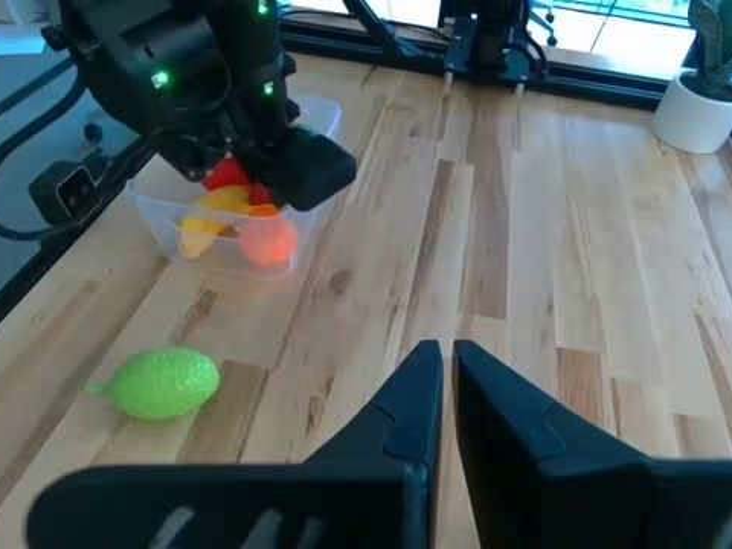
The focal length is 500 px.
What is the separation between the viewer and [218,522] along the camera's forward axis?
3.7cm

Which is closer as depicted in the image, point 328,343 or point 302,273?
point 328,343

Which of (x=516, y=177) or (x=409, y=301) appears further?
(x=516, y=177)

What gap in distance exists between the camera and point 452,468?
36.0cm

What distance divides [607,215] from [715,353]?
190mm

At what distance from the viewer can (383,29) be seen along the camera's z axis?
0.754 m

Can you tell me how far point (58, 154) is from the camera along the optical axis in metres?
2.105

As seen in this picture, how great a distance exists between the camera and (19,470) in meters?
0.334

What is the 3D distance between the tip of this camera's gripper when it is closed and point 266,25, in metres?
0.247

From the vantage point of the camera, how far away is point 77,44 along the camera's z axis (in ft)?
0.871

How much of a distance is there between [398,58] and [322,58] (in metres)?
0.121

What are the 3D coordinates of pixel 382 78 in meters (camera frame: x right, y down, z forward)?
(0.026, -0.298, 0.752)

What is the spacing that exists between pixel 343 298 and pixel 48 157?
2.121 metres

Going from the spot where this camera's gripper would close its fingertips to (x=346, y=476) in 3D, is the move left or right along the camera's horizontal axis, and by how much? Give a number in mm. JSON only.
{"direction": "left", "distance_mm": 20}

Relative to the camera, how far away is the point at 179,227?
16.70 inches

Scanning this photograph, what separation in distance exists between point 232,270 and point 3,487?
0.219 metres

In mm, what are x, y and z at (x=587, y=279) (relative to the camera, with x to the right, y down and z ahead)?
(225, 5, 485)

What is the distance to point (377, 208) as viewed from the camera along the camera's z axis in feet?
1.778

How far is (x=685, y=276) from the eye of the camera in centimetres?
49.2

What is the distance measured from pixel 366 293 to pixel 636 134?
0.490m

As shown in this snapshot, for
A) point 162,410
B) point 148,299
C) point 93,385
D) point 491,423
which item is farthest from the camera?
point 148,299

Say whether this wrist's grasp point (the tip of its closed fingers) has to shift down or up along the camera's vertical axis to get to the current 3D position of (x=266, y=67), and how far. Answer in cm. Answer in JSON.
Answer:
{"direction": "up", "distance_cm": 14.0}

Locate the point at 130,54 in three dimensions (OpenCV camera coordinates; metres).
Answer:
(-0.120, -0.113, 0.261)

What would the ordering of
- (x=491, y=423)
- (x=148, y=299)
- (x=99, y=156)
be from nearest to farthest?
1. (x=491, y=423)
2. (x=148, y=299)
3. (x=99, y=156)

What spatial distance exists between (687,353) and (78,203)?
57.7cm

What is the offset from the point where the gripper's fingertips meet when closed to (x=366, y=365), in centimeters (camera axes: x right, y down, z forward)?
(-1.7, 5.7, 30.6)

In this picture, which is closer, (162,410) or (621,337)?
(162,410)
